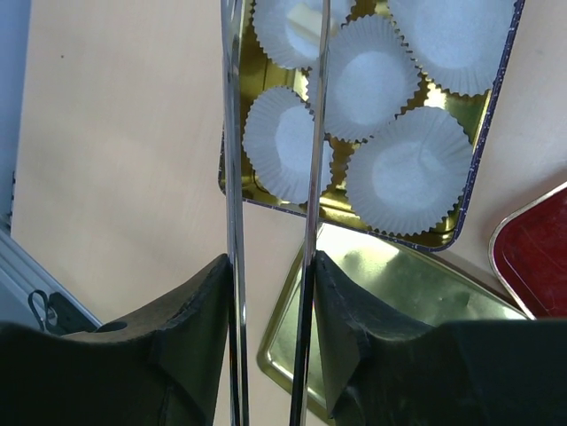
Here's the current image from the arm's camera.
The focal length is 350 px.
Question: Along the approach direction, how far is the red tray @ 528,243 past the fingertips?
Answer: 1.8 inches

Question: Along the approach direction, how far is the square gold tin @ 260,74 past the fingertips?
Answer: 6.4 inches

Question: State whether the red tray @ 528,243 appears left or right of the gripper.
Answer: Right

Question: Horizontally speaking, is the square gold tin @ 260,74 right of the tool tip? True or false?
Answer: False

